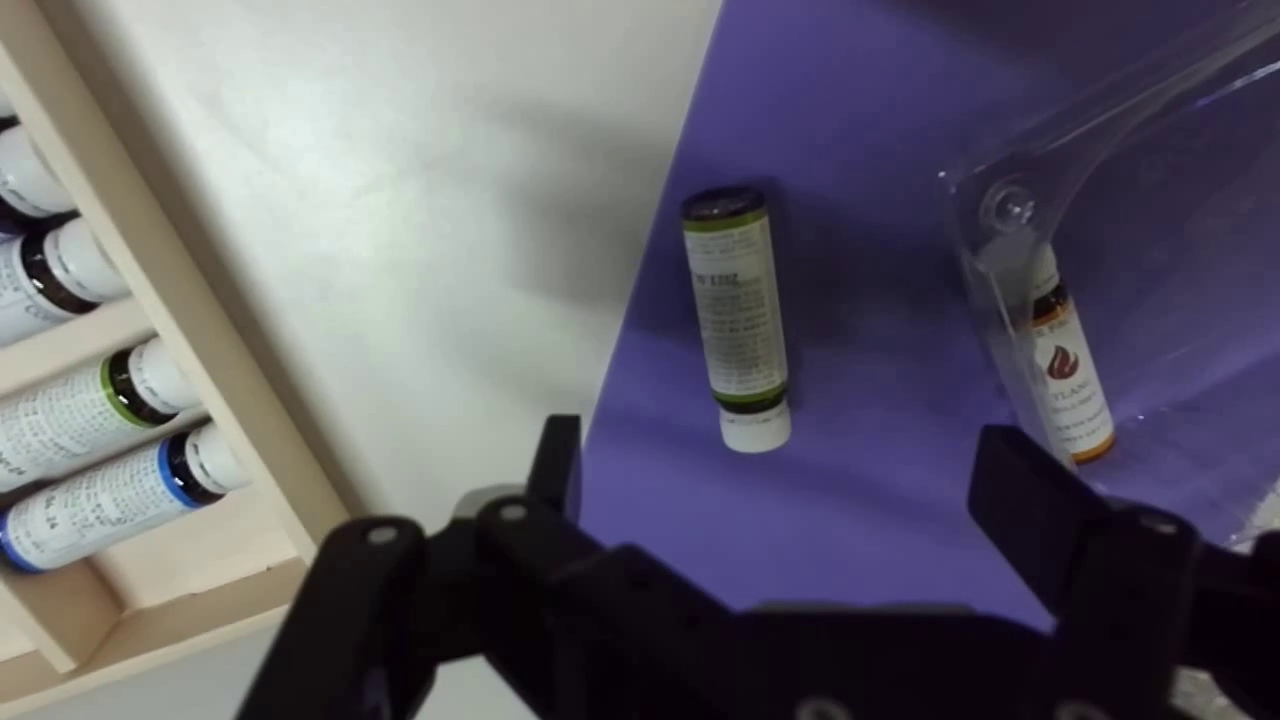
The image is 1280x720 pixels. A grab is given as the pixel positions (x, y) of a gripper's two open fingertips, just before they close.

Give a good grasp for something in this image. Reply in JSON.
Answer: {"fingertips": [[926, 301], [1087, 284]]}

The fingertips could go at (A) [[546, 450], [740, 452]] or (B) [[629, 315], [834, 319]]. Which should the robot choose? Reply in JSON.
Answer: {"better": "B", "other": "slips"}

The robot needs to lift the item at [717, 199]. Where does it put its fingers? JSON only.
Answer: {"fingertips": [[661, 330], [806, 303]]}

